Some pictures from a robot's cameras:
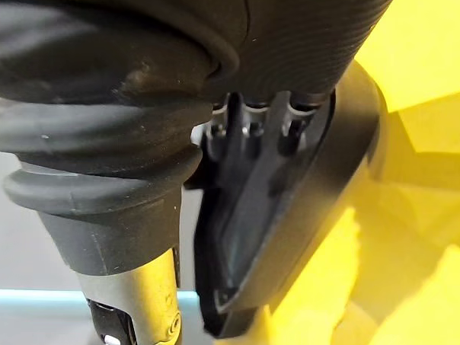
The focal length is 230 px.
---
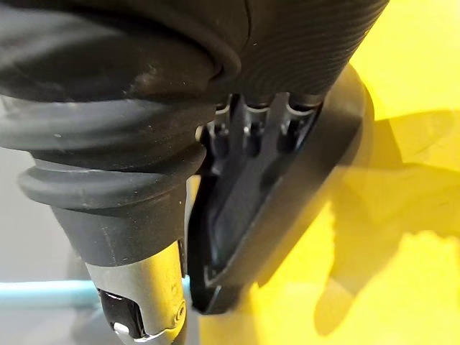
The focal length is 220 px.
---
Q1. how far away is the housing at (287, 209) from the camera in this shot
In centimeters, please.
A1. 13.3

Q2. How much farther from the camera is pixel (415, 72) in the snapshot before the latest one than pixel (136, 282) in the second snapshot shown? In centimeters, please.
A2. 3.6

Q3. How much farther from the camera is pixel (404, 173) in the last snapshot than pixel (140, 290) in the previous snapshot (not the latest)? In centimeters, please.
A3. 3.8

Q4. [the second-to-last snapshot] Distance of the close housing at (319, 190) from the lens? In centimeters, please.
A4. 11.9

